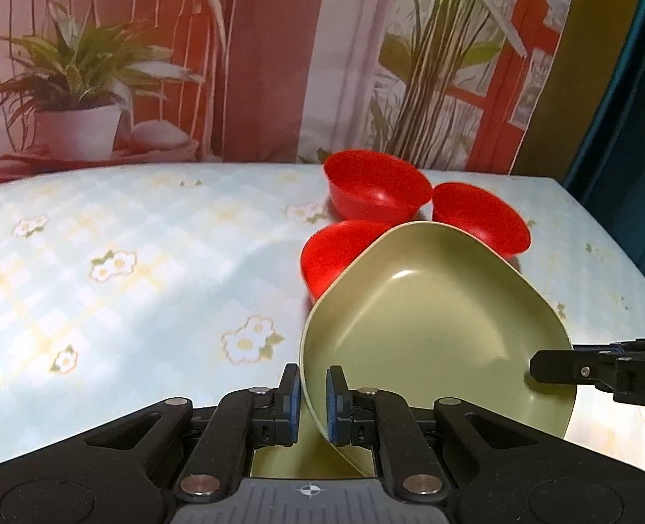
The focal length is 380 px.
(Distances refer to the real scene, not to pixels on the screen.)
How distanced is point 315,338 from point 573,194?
31.35 inches

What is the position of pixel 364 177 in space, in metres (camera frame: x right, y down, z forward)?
(0.047, -0.093, 0.406)

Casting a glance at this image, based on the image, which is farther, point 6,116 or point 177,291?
point 6,116

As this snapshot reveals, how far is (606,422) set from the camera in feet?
0.807

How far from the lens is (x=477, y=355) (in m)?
0.197

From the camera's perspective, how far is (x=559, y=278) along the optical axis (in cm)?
37.9

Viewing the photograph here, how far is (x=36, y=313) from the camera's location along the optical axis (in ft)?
0.785

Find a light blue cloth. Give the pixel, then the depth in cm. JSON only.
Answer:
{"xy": [91, 296], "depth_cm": 26.4}

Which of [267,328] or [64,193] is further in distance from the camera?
[64,193]

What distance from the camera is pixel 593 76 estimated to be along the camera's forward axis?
0.519 metres

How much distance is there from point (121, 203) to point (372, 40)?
366mm

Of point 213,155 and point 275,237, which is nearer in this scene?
point 275,237

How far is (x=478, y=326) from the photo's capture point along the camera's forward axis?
20.6 cm

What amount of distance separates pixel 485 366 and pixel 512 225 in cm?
22.7

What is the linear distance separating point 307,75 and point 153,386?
0.412 m

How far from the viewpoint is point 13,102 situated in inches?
14.19

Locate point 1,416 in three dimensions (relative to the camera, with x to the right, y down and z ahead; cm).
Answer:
(-22.1, 10.2, 17.2)

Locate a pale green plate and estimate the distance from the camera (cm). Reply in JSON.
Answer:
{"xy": [435, 326], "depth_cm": 20.0}

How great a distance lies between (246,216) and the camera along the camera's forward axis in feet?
1.203
